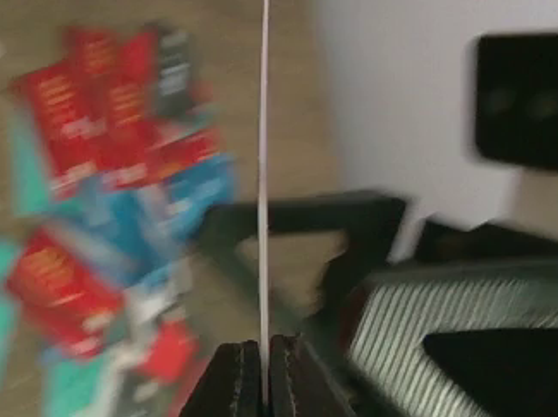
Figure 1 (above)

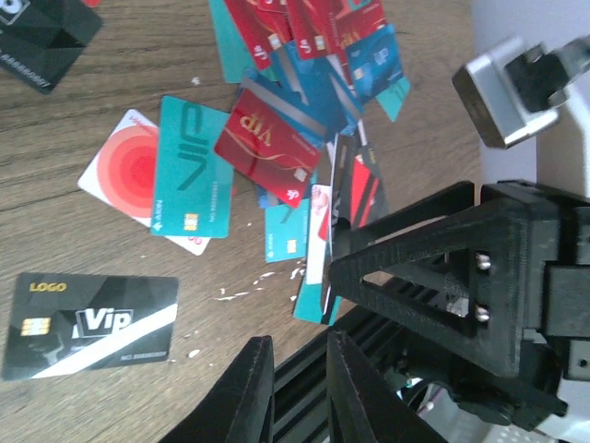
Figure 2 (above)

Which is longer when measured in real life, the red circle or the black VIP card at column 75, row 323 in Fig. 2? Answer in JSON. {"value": "black VIP card"}
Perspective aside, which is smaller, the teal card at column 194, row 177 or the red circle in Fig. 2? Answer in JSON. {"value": "red circle"}
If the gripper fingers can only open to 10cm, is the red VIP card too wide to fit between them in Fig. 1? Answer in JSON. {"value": false}
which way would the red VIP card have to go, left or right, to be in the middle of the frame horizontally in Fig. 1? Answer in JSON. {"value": "right"}
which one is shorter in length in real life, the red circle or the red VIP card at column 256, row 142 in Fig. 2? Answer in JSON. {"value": "red circle"}
